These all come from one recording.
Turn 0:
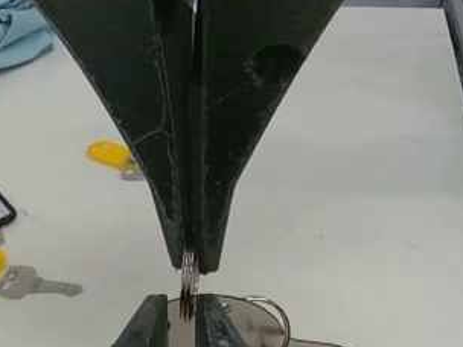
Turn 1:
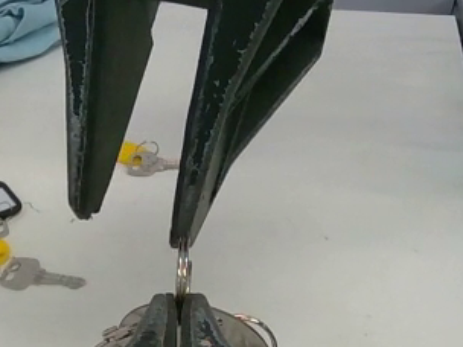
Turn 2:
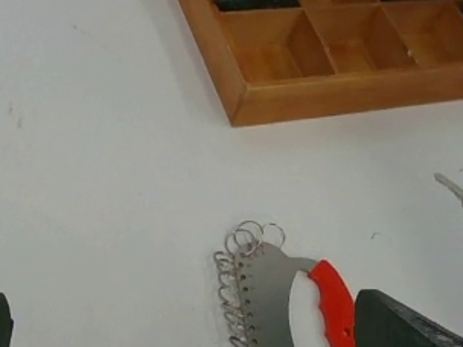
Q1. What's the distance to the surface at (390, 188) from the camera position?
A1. Approximately 51.7 cm

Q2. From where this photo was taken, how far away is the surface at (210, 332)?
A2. Approximately 40.0 cm

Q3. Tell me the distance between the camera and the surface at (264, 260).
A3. Approximately 44.2 cm

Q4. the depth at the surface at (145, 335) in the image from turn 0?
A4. Approximately 10.7 cm

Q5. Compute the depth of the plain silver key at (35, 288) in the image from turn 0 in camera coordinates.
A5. Approximately 34.6 cm

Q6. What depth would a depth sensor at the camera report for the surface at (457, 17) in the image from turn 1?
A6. Approximately 66.5 cm

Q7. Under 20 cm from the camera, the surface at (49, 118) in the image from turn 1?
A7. No

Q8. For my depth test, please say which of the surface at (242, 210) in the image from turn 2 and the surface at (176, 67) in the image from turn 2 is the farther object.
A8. The surface at (176, 67) in the image from turn 2

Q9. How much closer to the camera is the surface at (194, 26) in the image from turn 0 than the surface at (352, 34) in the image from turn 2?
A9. 50.6 cm

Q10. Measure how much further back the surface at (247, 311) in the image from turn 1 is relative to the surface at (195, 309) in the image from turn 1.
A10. Approximately 20.4 cm

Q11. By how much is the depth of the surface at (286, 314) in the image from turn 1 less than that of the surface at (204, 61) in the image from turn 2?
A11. 22.4 cm

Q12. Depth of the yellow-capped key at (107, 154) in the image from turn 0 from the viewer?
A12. Approximately 45.1 cm

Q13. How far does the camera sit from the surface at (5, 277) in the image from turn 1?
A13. Approximately 34.8 cm

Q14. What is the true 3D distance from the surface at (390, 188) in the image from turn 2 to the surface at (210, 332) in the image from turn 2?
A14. Approximately 21.2 cm

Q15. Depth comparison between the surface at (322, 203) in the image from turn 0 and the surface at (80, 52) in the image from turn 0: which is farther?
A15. The surface at (322, 203) in the image from turn 0

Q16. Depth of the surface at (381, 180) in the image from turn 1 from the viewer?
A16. Approximately 42.5 cm

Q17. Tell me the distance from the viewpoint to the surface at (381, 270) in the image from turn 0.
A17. Approximately 35.3 cm

